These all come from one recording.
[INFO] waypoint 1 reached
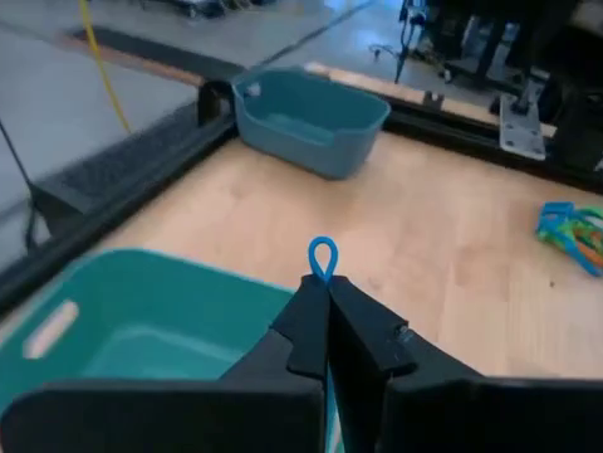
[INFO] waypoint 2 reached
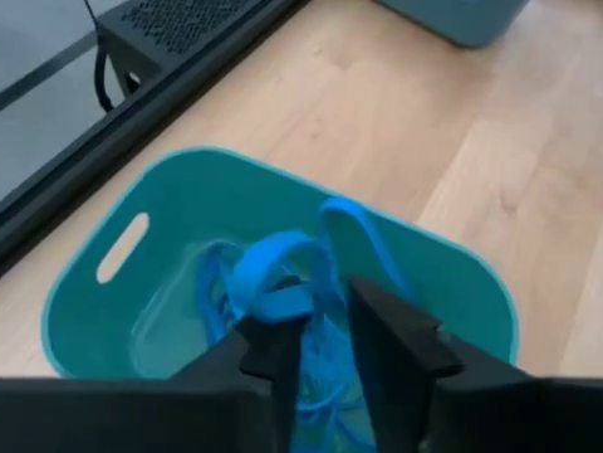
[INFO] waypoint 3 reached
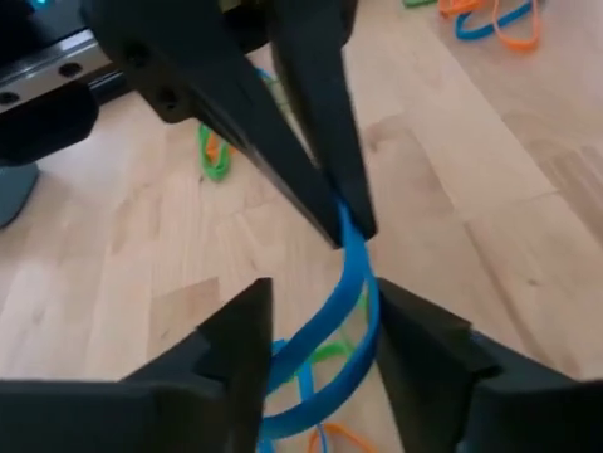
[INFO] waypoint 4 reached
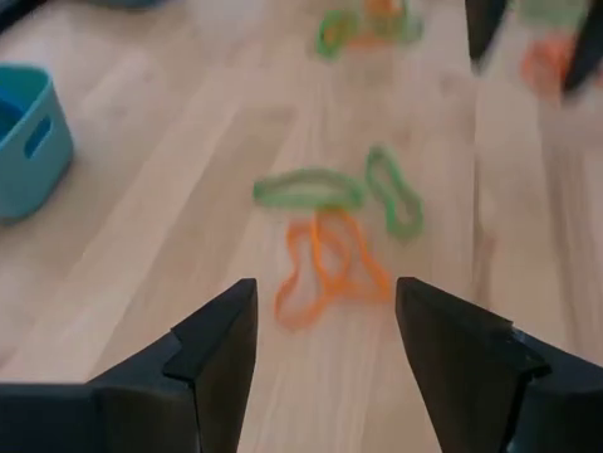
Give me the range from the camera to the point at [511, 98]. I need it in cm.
34 cm
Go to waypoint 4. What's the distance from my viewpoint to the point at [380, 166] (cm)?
29 cm
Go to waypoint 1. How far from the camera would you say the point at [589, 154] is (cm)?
46 cm
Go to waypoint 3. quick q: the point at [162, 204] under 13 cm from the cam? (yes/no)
no
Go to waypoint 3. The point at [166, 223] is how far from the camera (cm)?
29 cm
